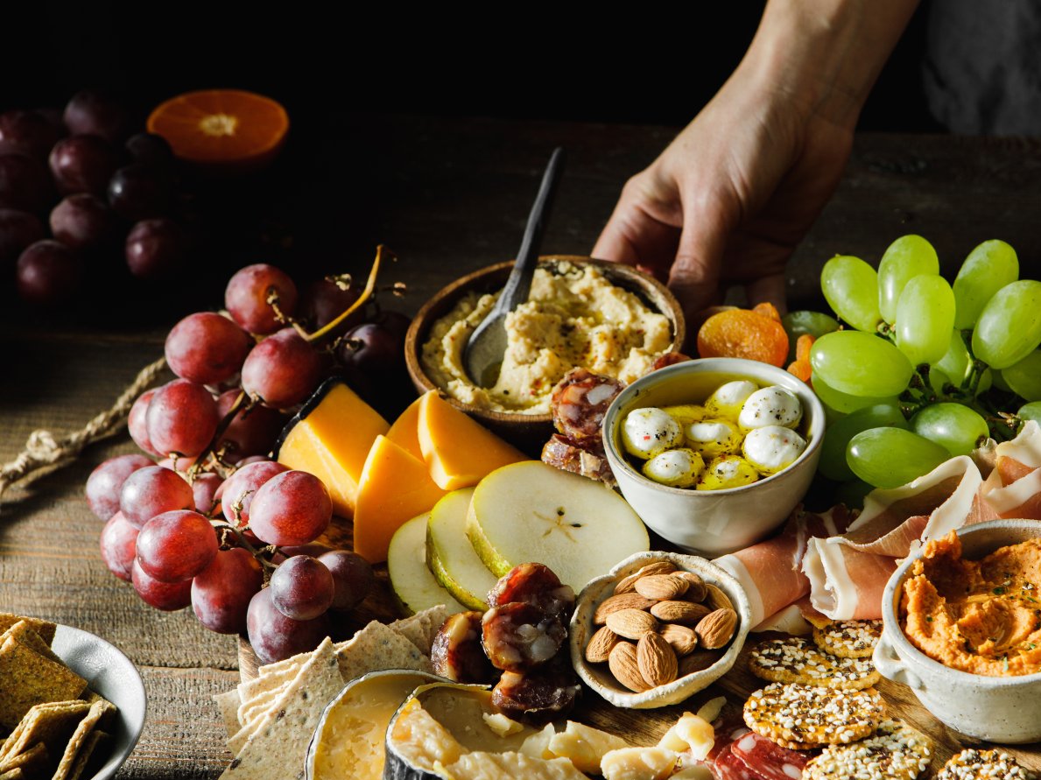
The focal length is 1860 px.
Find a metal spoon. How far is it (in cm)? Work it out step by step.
Position in the image: (516, 286)
Edge pixels: (476, 384), (564, 151)
Apparent size = sqrt((564 - 476)^2 + (384 - 151)^2) = 249 px
Physical size ≈ 12.6 cm
Depth = focal length * physical size / apparent size = 1860 * 12.6 / 249 = 94.1 cm
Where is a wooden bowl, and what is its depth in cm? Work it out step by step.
Position in the image: (496, 283)
Edge pixels: (410, 367), (670, 291)
Apparent size = sqrt((670 - 410)^2 + (367 - 291)^2) = 271 px
Physical size ≈ 13.8 cm
Depth = focal length * physical size / apparent size = 1860 * 13.8 / 271 = 94.7 cm
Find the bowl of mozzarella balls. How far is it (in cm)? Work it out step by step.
Position in the image: (713, 451)
Edge pixels: (609, 465), (823, 432)
Apparent size = sqrt((823 - 609)^2 + (465 - 432)^2) = 217 px
Physical size ≈ 9.7 cm
Depth = focal length * physical size / apparent size = 1860 * 9.7 / 217 = 83.1 cm
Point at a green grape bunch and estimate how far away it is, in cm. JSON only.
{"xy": [940, 364], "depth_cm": 88.4}
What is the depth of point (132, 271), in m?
1.07
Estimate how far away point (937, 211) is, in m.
1.13
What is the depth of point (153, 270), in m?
1.06
